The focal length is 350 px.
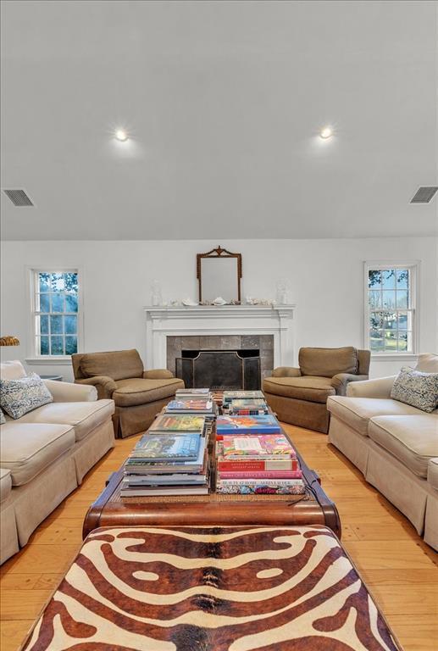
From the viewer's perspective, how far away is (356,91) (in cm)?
341

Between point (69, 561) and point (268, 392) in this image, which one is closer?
point (69, 561)

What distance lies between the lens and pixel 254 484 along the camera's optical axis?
1.28 metres

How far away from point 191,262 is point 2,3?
3163mm

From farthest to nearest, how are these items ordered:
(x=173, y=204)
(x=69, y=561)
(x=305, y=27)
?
(x=173, y=204) → (x=305, y=27) → (x=69, y=561)

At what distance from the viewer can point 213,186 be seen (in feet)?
14.4

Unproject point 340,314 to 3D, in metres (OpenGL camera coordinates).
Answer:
(1.79, 0.17, -5.18)

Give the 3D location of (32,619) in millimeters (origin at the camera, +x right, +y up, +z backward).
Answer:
(-685, -1079, -1287)

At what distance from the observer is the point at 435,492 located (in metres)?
1.66

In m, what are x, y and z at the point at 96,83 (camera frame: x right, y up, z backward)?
(-1.17, 2.30, -3.33)

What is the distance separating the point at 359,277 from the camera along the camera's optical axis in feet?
17.0

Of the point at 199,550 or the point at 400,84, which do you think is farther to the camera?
the point at 400,84

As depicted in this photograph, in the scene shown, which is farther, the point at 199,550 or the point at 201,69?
the point at 201,69

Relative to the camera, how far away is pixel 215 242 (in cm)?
513

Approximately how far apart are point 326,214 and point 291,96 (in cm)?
165

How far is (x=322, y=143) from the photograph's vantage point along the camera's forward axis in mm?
3867

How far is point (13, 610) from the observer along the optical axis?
1333 millimetres

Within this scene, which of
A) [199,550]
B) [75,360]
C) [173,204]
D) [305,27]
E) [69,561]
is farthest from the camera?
[173,204]

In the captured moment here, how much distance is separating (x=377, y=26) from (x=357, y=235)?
8.39 ft

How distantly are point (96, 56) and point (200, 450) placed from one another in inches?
139

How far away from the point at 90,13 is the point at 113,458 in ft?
11.8

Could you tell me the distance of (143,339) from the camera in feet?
16.8

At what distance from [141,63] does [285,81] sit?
4.40 ft
